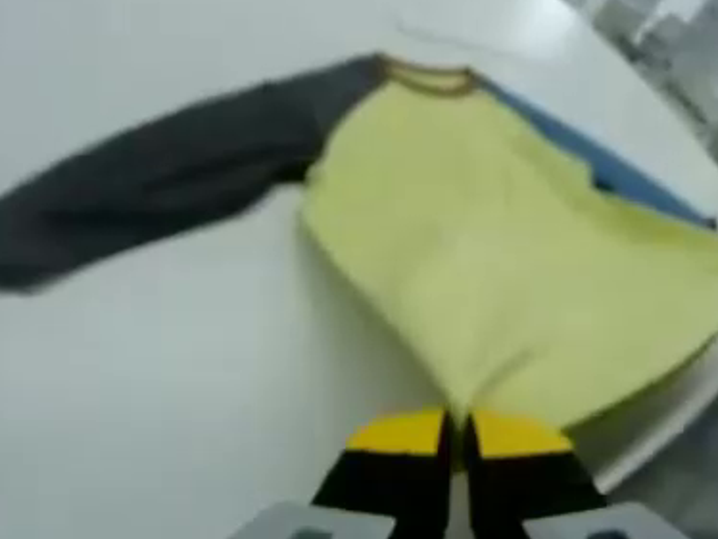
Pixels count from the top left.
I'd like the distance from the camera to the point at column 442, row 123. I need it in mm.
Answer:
roughly 381mm
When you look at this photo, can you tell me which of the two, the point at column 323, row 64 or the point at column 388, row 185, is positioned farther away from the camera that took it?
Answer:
the point at column 323, row 64
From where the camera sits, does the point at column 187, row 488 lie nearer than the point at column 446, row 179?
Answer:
yes
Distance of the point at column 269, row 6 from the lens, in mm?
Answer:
roughly 444mm
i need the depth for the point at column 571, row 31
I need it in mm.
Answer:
roughly 783mm
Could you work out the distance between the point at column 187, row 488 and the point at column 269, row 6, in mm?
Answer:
roughly 518mm
